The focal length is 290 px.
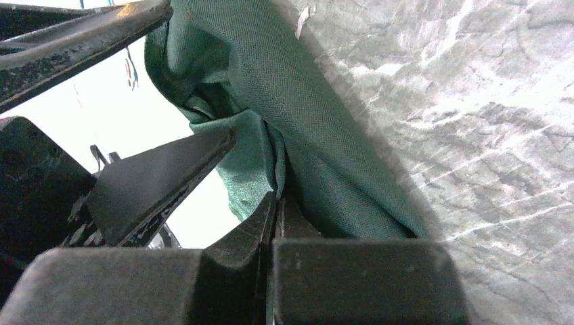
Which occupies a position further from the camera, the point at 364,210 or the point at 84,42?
the point at 364,210

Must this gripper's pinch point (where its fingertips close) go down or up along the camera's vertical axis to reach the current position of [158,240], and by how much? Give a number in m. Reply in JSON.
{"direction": "down", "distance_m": 0.087}

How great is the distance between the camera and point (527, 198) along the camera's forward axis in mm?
78

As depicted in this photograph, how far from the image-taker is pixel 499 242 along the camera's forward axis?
0.09 meters

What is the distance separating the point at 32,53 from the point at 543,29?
0.12 metres

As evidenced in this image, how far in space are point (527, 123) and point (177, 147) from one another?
0.410ft

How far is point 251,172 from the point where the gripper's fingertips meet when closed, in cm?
2.0

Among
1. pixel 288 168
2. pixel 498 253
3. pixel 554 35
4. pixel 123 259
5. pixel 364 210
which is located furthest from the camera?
pixel 288 168

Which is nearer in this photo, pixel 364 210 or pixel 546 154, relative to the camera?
pixel 546 154

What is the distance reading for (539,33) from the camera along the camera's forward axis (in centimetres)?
6.5

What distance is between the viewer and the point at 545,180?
73 millimetres

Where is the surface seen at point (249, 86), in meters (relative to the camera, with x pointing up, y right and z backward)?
(0.029, -0.017, -0.115)

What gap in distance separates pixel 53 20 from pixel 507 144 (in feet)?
0.46

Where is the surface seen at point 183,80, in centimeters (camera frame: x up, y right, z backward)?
(3.9, -5.3, -14.3)

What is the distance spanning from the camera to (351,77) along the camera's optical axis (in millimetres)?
105

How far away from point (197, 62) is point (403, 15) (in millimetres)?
91

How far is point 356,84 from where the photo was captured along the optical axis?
0.10m

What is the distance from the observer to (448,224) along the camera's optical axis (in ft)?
0.32

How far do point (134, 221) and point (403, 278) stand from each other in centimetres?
10.7

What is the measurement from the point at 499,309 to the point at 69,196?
17.3 cm

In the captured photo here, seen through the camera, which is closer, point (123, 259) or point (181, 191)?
point (123, 259)

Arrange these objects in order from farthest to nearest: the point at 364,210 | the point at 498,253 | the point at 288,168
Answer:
the point at 288,168
the point at 364,210
the point at 498,253

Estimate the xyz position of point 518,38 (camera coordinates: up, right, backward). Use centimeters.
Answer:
(2.9, 5.3, -6.8)

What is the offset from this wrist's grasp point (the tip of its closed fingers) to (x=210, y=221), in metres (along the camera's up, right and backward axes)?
(-0.034, -0.066, -0.109)

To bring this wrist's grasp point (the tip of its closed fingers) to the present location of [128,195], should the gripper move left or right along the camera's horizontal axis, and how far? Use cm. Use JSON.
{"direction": "left", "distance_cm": 6.2}

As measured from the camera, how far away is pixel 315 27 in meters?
0.11

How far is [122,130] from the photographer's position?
39.0 centimetres
